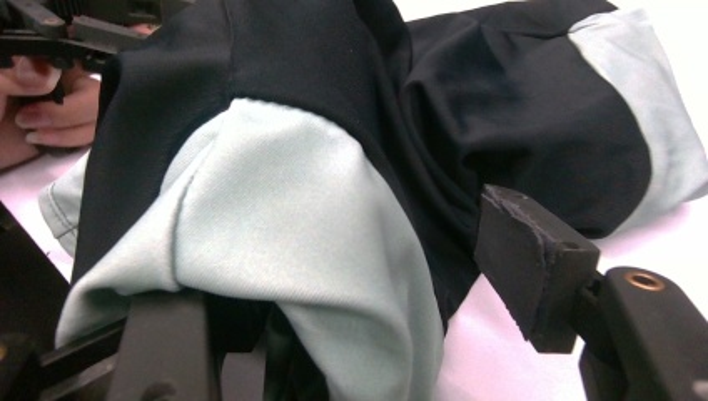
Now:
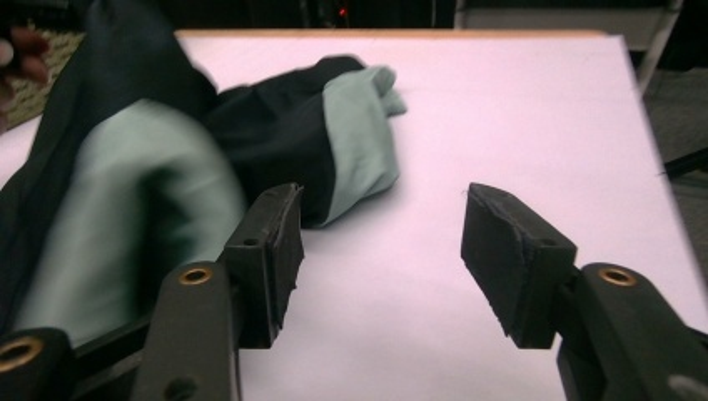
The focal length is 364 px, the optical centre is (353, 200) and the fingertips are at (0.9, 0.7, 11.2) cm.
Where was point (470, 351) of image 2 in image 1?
out of view
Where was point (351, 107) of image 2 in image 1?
[635, 66]
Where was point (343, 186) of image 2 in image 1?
[654, 193]
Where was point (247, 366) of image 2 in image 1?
out of view
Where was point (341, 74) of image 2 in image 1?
[593, 15]
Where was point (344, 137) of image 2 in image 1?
[646, 114]
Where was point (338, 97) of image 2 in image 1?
[607, 48]
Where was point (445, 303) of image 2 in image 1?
out of view
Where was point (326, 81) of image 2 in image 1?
[573, 22]
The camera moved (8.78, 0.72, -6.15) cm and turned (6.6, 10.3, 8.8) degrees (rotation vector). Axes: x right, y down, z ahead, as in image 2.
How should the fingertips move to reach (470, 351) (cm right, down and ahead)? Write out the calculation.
Match in image 1: out of view, so can't triangulate
Estimated depth ≈ 16.2 cm
Right of the camera = (x − centre x) × depth / focal length = (470 − 353) × 16.2 / 364 = 5.2 cm
Down from the camera = (y − centre y) × depth / focal length = (351 − 200) × 16.2 / 364 = 6.7 cm
From the fingertips = (right, down, depth) − fingertips = (5.2, 6.7, 16.2) − (0.9, 0.7, 11.2) = (4.3, 6.0, 5.0) cm
Would the fingertips close on that exact spot? no
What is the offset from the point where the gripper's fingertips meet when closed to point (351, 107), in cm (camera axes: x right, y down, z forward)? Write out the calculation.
Match in image 1: (635, 66)
Lens distortion: small
Corrected for the turn = (635, 66) rotated by (-6.6, -10.3, -8.8) degrees = (518, 92)
Disparity in x = 518 − 351 = 167 px
Pixels from centre = 518 − 353 = 165 px
Depth = (focal length × move right − pixels from centre × move ahead) / disparity = (364 × 8.78 − 165 × (-6.15)) / 167 = (3195.92 − (-1014.75)) / 167 = 4210.67 / 167 = 25.2 cm
Right of the camera = (x − centre x) × depth / focal length = (351 − 353) × 25.2 / 364 = -0.1 cm
Down from the camera = (y − centre y) × depth / focal length = (107 − 200) × 25.2 / 364 = -6.4 cm
From the fingertips = (right, down, depth) − fingertips = (-0.1, -6.4, 25.2) − (0.9, 0.7, 11.2) = (-1.0, -7.1, 14.0) cm
Would the fingertips close on that exact spot? no
